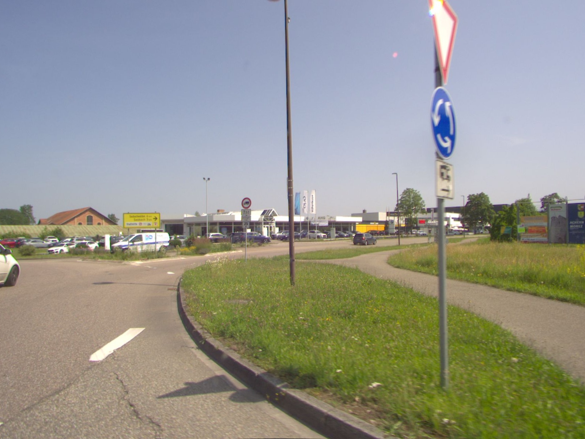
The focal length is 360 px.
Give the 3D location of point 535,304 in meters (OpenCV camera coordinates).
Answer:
(5.19, 1.75, 7.86)

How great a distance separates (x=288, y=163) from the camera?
10166mm

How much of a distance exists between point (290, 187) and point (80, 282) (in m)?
7.21

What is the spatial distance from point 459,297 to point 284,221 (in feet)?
227

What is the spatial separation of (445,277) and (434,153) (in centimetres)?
1079

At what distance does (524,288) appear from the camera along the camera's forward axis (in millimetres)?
9435

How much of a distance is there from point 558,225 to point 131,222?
38003 mm

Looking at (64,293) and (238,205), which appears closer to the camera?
(64,293)

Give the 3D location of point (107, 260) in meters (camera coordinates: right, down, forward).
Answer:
(-11.90, 2.51, 22.53)

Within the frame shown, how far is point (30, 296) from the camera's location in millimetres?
8348

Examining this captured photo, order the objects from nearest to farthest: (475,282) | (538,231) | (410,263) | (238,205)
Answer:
(475,282), (410,263), (238,205), (538,231)

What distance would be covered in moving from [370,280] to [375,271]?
15.8 ft

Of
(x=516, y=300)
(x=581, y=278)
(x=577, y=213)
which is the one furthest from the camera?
(x=577, y=213)

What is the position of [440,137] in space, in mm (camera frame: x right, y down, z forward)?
(1241, -669, 3098)

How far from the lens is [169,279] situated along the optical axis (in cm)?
1230

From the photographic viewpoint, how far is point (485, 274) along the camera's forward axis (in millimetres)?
11816

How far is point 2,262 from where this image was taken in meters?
9.51

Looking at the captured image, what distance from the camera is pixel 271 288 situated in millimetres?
8570

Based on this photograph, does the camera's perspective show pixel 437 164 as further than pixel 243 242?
No

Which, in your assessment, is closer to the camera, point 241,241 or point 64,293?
point 64,293

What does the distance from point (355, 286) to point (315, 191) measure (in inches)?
1944

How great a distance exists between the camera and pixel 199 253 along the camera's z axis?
2865 cm

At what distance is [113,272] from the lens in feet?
48.2
